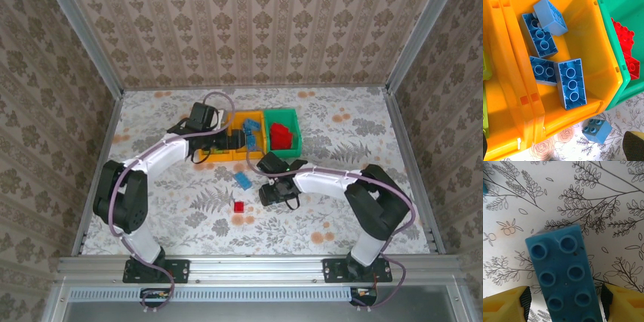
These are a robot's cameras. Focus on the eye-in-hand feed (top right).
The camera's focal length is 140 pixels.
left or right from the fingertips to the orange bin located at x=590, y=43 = right
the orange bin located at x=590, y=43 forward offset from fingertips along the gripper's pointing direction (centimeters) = 13.2
